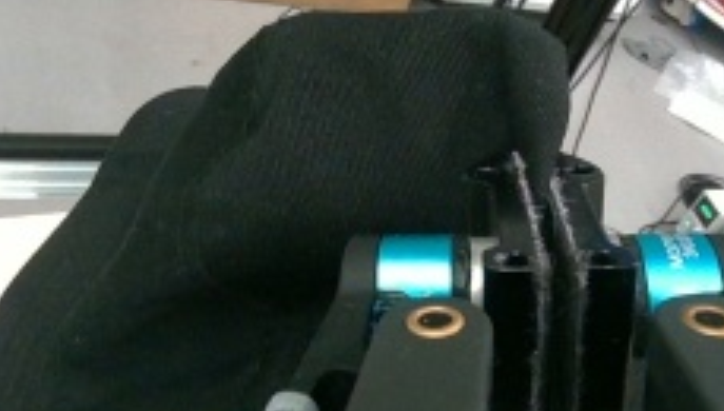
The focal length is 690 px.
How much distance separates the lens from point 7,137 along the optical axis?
142.6 centimetres

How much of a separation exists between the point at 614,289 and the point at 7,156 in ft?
4.95

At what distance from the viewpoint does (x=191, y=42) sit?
1776 mm

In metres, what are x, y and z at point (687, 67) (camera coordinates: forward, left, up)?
(2.321, -1.171, 0.494)

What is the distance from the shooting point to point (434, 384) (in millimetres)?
62

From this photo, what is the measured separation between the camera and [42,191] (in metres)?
1.39

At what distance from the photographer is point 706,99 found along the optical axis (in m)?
2.21

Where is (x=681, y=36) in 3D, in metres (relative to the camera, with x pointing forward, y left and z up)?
(2.468, -1.222, 0.648)

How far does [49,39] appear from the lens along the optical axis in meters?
1.67

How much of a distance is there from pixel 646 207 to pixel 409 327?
1.86 metres

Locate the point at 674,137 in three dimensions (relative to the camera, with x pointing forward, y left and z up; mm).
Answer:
(2015, -970, 209)

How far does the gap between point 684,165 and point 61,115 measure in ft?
5.33

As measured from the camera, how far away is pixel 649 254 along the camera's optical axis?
0.267 feet

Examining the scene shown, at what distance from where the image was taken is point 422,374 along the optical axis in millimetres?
63

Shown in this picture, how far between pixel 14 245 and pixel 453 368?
1.863ft

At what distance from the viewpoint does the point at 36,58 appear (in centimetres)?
161.7
